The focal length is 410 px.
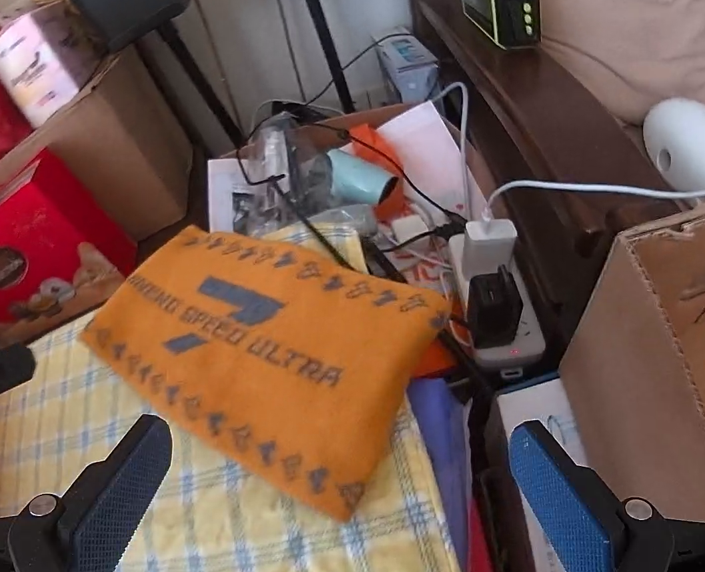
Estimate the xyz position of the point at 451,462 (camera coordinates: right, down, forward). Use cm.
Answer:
(4.9, 8.6, 18.5)

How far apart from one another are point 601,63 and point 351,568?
65.4cm

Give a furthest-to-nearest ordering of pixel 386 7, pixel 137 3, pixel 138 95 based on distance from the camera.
pixel 386 7
pixel 138 95
pixel 137 3

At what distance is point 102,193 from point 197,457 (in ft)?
1.585

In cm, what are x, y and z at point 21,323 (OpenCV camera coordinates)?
(-55.2, 5.7, 52.4)

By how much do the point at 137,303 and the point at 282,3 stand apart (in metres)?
0.681

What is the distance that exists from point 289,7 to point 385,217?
1.643ft

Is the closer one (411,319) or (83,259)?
(411,319)

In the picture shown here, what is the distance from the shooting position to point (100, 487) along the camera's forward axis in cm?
6.7

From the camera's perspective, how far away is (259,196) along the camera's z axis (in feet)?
1.666

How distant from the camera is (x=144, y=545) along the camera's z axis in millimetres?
173

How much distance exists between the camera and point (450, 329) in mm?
434

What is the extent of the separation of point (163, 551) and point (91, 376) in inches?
5.61

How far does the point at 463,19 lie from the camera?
0.492 meters

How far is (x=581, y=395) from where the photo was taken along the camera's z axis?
21.9cm

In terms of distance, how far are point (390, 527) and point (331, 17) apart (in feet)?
2.840

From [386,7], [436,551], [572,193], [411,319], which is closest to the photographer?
[436,551]

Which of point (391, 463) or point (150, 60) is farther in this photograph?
point (150, 60)

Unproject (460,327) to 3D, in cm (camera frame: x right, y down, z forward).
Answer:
(11.5, 4.3, 42.9)

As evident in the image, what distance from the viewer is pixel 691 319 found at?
230 millimetres

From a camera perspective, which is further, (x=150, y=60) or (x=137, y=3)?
(x=150, y=60)

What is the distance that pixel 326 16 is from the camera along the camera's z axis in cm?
71.3

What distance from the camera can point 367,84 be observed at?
33.38 inches
